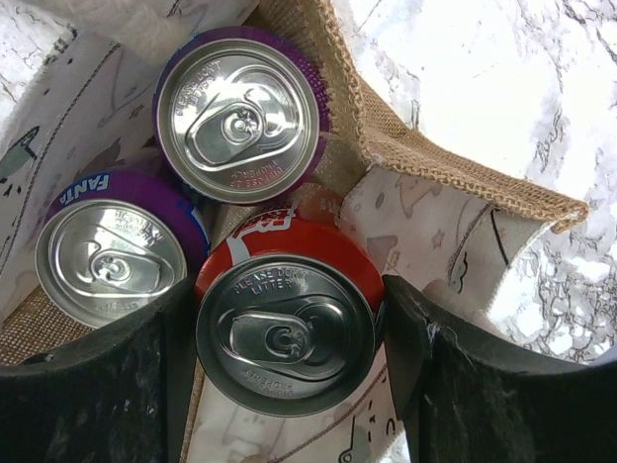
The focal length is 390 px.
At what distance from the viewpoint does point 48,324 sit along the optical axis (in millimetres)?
189

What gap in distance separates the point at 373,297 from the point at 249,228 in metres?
0.04

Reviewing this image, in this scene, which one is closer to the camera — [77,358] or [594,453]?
[594,453]

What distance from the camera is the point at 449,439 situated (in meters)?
0.08

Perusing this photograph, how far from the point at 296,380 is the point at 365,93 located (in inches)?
7.09

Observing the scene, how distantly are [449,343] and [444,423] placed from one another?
0.02 meters

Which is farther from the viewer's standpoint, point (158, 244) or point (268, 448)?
point (268, 448)

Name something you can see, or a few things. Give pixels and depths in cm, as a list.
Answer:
- canvas bag (458,172): 10.8 cm
- red beverage can (285,335): 11.4 cm
- purple Fanta can (113,272): 14.3 cm

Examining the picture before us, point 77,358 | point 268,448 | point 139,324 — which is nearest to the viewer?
point 77,358

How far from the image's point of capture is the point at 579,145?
27.4cm

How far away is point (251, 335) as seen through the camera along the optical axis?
0.11m

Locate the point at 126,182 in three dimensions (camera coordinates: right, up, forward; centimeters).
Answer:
(-6.7, 1.8, 14.2)

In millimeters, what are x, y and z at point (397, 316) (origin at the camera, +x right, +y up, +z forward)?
(26, -25, 113)

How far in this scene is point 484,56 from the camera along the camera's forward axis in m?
0.24

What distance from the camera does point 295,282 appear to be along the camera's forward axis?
11.4 centimetres

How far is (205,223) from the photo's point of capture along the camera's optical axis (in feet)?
0.52

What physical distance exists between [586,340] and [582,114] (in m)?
0.20

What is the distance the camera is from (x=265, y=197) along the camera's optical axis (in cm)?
14.1
